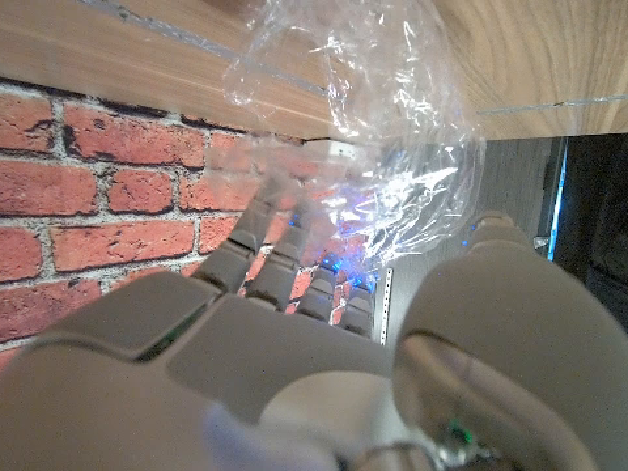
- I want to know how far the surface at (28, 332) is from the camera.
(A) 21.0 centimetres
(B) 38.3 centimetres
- B
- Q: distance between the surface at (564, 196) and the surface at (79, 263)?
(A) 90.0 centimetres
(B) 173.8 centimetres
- B
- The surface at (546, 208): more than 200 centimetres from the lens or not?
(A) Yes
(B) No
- B
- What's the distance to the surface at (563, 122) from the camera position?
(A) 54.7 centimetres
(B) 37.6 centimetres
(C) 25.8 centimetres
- B
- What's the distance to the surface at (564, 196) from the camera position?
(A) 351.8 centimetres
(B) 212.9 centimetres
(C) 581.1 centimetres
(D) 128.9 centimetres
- D
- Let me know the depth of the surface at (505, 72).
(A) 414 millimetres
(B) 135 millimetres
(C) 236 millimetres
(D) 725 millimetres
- C
